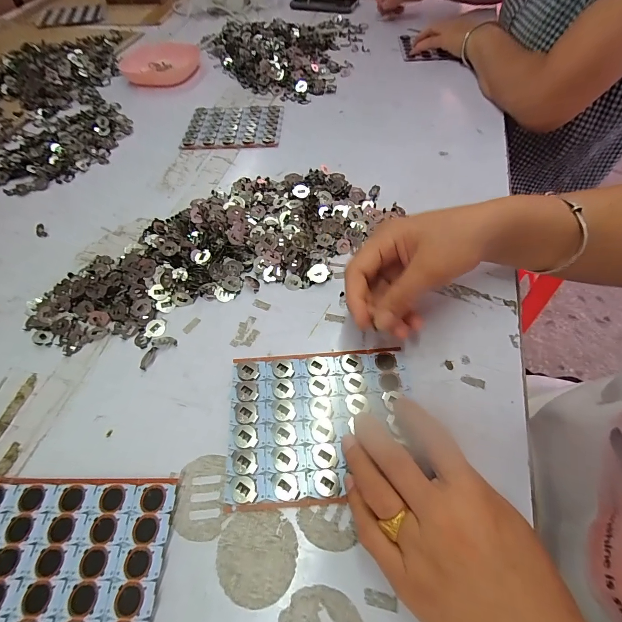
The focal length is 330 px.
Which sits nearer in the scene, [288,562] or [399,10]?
[288,562]

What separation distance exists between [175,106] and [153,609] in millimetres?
668

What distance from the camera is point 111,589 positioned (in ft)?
0.683

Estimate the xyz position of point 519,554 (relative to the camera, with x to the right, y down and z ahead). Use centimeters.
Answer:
(11.2, 13.2, 17.7)

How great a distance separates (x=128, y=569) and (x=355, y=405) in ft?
0.617

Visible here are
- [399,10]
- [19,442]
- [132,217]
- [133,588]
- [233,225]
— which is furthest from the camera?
[399,10]

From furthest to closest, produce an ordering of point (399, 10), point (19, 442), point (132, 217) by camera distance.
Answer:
point (399, 10), point (132, 217), point (19, 442)

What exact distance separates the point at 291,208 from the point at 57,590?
37.1cm

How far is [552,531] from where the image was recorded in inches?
9.64

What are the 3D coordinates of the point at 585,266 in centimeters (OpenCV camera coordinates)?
(25.8, -4.2, 30.8)

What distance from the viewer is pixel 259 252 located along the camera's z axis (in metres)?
0.353

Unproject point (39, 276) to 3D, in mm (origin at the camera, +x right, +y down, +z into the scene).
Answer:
(-306, -39, 369)

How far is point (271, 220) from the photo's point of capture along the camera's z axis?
0.376 meters

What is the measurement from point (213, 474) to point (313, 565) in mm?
94

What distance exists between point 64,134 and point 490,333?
2.159ft

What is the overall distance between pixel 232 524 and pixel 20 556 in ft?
0.464

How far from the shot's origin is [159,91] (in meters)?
0.599

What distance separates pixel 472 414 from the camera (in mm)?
263

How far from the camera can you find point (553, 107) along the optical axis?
0.442 m

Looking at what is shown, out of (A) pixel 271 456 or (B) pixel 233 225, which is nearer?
(A) pixel 271 456

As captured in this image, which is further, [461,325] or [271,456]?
[461,325]

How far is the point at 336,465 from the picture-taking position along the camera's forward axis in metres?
0.243

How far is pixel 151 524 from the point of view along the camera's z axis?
0.741ft
